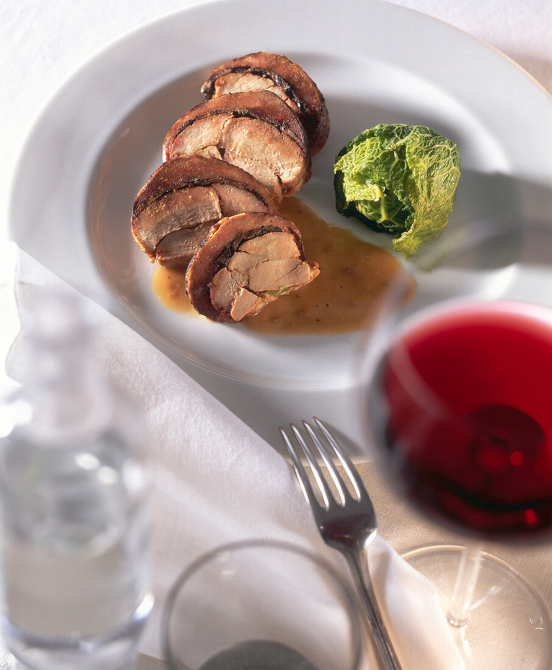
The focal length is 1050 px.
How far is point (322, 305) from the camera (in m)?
0.525
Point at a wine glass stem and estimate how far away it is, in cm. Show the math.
Pixel: (465, 584)
Opposite edges: (455, 625), (475, 542)
Span in pixels = sqrt((475 - 455)**2 + (625 - 542)**2) = 85 px
Physical span ~ 3.4 cm
Depth = focal length * physical span / span in pixels = 1050 * 3.4 / 85 = 42.0 cm
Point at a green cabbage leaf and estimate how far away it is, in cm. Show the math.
Pixel: (399, 183)
Opposite edges: (351, 141), (446, 223)
Span in pixels = sqrt((446 - 351)**2 + (223 - 141)**2) = 125 px
Physical span ~ 6.3 cm
Depth = focal length * physical span / span in pixels = 1050 * 6.3 / 125 = 52.9 cm
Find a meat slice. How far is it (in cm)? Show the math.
Pixel: (247, 139)
Opposite edges: (179, 119), (309, 158)
Span in pixels = sqrt((309 - 179)**2 + (158 - 119)**2) = 136 px
Physical span ~ 6.8 cm
Depth = focal length * physical span / span in pixels = 1050 * 6.8 / 136 = 52.5 cm
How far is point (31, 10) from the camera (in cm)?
59.4
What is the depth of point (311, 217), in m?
0.551
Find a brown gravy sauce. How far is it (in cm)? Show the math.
Pixel: (323, 294)
Opposite edges: (160, 300), (399, 270)
Span in pixels = sqrt((399 - 160)**2 + (300 - 270)**2) = 241 px
Physical span ~ 12.1 cm
Depth = focal length * physical span / span in pixels = 1050 * 12.1 / 241 = 52.7 cm
